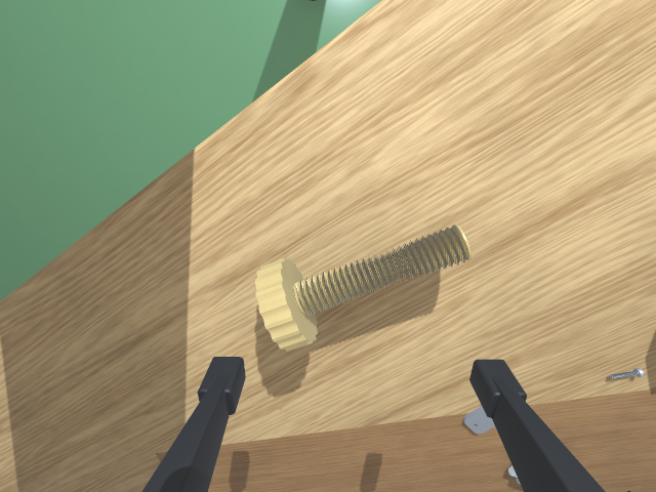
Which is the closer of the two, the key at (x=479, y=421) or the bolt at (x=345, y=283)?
It looks like the bolt is nearer.
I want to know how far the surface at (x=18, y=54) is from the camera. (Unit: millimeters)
I'd say 949 mm.
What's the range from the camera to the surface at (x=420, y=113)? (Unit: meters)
0.166 m, roughly.
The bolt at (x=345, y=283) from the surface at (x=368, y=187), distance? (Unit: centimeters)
Somewhere around 5.3 cm.
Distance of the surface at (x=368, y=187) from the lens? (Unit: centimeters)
Approximately 18.2 cm.
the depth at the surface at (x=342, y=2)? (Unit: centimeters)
I'd say 90.3 cm.
